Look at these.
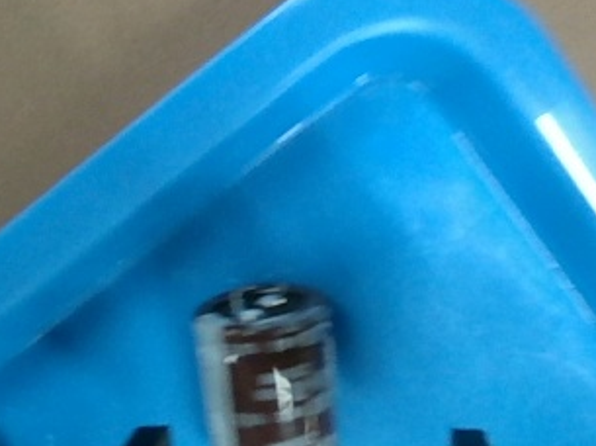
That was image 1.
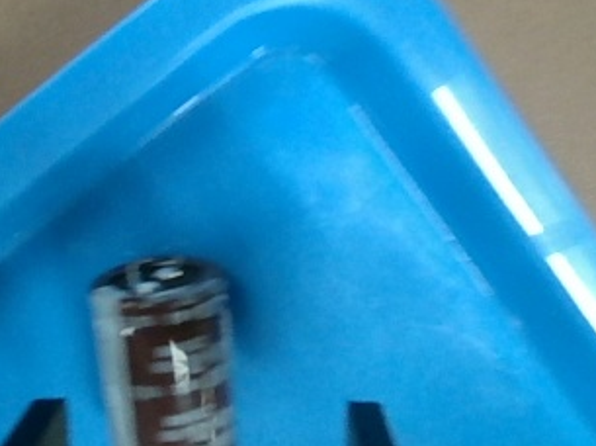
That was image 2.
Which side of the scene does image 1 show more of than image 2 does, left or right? Left.
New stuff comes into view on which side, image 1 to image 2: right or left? Right.
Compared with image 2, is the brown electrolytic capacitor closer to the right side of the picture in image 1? Yes.
